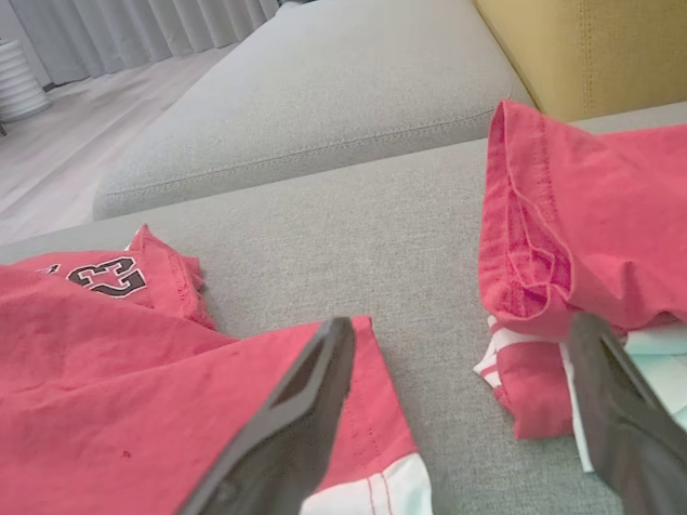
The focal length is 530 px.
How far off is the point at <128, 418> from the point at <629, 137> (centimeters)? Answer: About 23.3 cm
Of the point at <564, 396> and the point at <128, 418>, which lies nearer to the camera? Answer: The point at <564, 396>
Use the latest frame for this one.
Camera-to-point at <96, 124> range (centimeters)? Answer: About 271.1 cm
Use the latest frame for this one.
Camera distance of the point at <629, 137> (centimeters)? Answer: About 22.4 cm
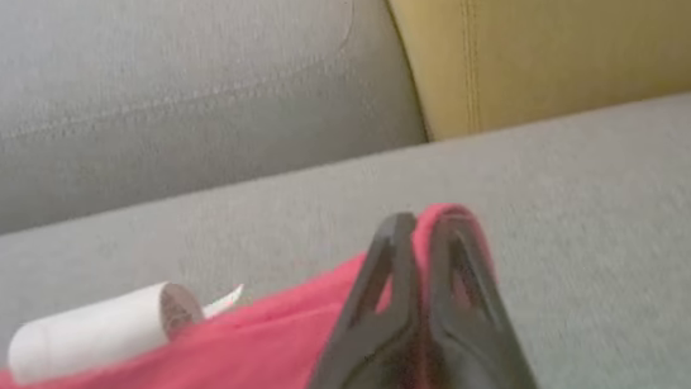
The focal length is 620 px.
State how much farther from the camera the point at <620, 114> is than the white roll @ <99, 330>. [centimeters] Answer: About 10.2 cm
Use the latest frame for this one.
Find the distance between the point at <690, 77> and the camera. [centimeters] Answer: About 37.3 cm
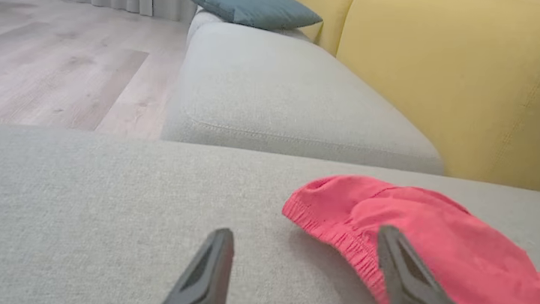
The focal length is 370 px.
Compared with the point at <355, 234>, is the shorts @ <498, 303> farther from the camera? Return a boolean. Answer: False
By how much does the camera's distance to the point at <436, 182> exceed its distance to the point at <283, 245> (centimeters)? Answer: About 20.0 cm
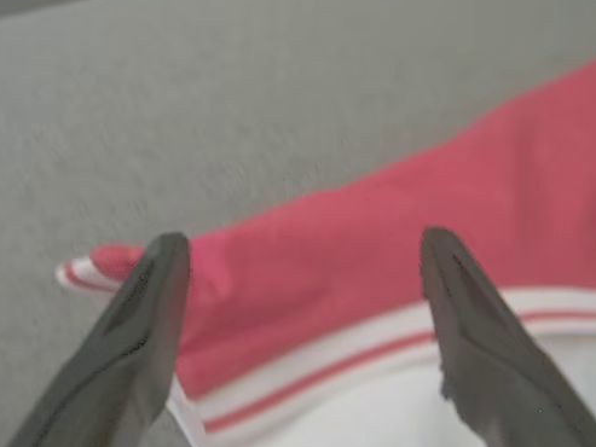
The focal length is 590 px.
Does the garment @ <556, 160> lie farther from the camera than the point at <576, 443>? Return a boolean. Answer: True
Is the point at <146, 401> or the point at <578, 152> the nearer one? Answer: The point at <146, 401>
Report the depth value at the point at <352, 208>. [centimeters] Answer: About 20.0 cm
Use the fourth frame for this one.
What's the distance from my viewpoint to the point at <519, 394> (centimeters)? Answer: About 7.3 cm
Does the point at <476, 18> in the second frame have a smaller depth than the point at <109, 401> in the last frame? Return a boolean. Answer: False
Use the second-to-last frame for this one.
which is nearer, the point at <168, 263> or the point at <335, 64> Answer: The point at <168, 263>
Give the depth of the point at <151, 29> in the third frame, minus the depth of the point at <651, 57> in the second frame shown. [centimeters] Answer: 266.6 cm
